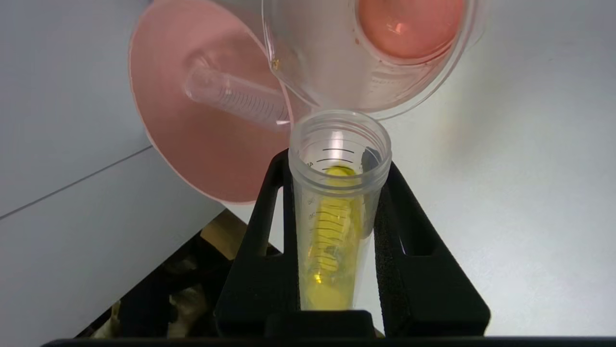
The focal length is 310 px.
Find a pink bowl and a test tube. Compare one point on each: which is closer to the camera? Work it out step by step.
Pink bowl: pixel (217, 148), depth: about 28.5 cm
Test tube: pixel (253, 101), depth: about 23.9 cm
Comparison: 23.9 < 28.5
Closer: test tube
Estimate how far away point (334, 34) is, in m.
0.223
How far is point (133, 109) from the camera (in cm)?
35.1
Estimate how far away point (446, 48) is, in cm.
19.6
